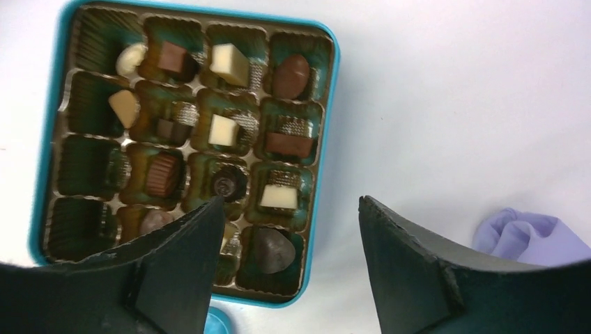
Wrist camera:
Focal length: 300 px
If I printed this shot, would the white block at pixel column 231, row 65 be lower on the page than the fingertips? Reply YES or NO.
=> NO.
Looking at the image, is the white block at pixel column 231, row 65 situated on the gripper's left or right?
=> Left.
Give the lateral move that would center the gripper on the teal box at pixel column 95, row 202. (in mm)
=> 140 millimetres left.
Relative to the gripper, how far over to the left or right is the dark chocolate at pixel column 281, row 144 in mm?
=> 7 millimetres left.
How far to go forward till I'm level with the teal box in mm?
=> 34 millimetres.
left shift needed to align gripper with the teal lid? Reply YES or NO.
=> YES.
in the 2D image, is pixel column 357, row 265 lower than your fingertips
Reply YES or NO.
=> YES.
